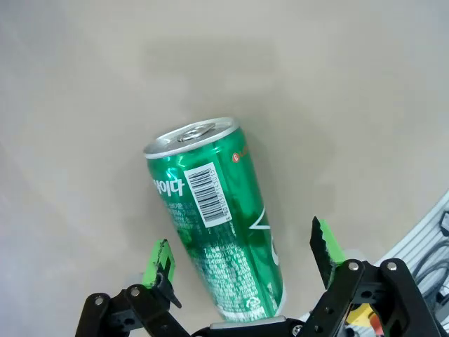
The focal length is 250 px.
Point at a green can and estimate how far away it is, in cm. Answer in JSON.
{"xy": [200, 164], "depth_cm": 11.1}
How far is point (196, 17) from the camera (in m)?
0.132
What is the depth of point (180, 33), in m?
0.134
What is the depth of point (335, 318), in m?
0.071
